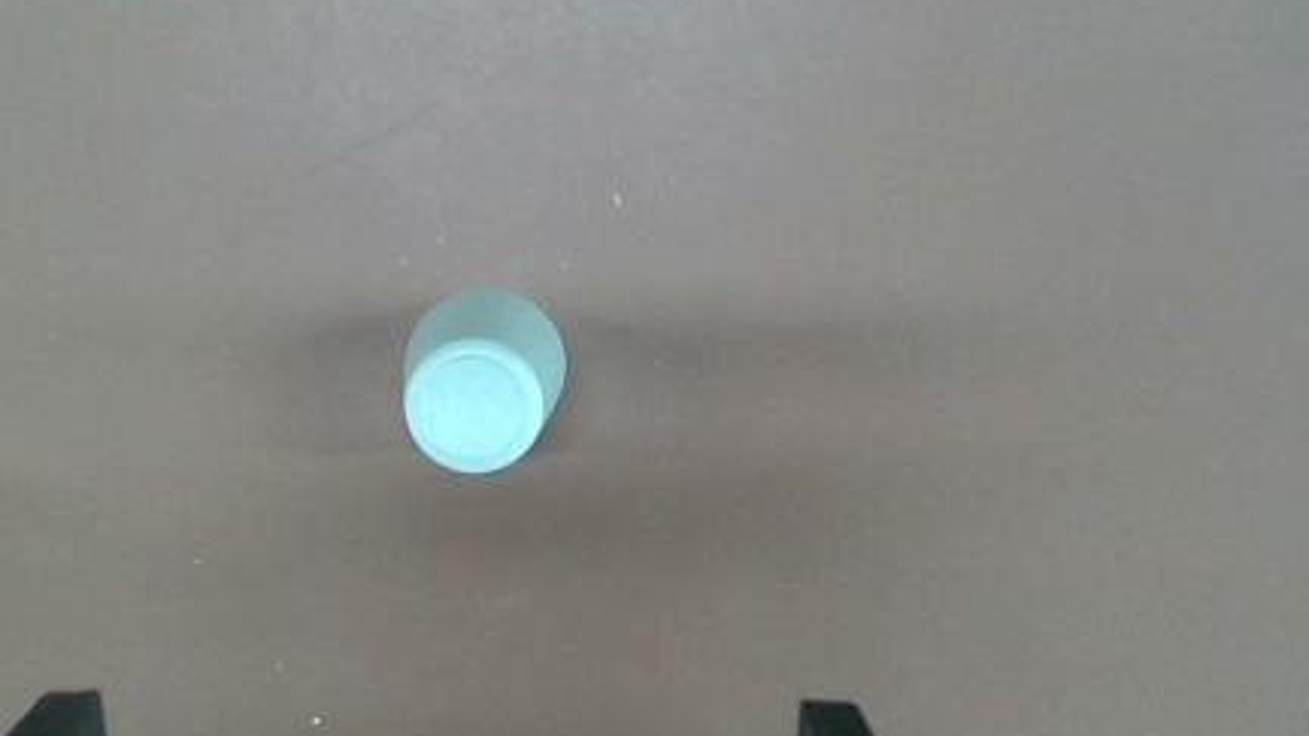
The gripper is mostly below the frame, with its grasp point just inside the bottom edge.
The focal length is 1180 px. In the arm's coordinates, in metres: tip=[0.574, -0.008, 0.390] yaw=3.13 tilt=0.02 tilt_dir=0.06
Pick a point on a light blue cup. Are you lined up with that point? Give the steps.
Light blue cup: at (483, 355)
Where the gripper would land: (520, 358)
Offset right in the image ≈ -0.015 m
Offset up in the image ≈ 0.002 m
Image right, in the arm's axes = (cos(yaw), sin(yaw)) = (cos(3.13), sin(3.13)) = (-1.000, 0.012)
Image up, in the arm's axes = (-sin(yaw), cos(yaw)) = (-0.012, -1.000)
Move = offset right × image right + offset up × image up = -0.015 × (-1.000, 0.012) + 0.002 × (-0.012, -1.000) = (0.015, -0.002) m
New position = tip + move = (0.574, -0.008) + (0.015, -0.002) = (0.589, -0.010) m
Length of the move = √(0.015² + (-0.002)²) = 0.015 m
Lined up (within 0.02 m)? 0.015 < 0.02, so yes
